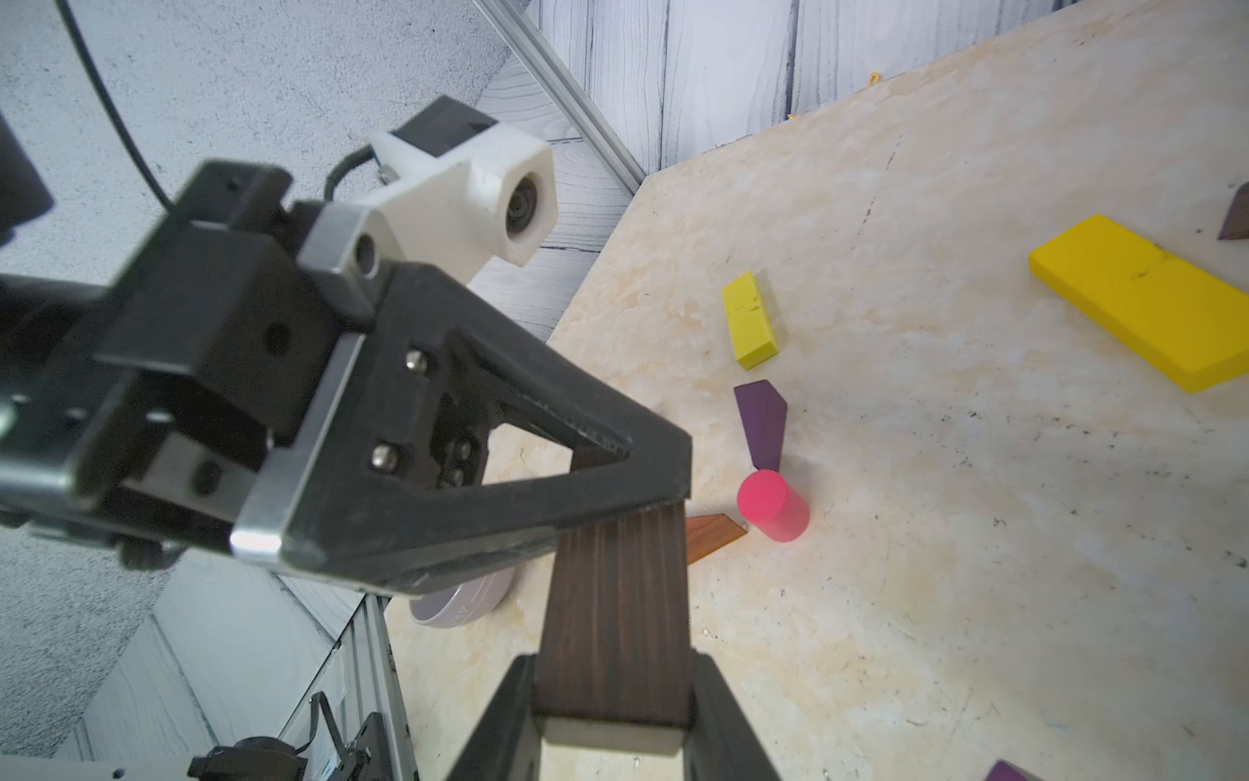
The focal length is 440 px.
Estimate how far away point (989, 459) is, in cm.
20.5
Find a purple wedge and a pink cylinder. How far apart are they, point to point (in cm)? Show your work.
Purple wedge: at (760, 422), depth ≈ 27.1 cm
Pink cylinder: at (773, 507), depth ≈ 23.4 cm
Offset in the image plane ≈ 4.2 cm
Depth offset = 27.1 - 23.4 = 3.7 cm
Total distance = √(offset in the image plane² + depth offset²) = √(4.2² + 3.7²) = 5.6 cm
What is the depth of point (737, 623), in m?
0.248
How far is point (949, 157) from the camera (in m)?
0.303
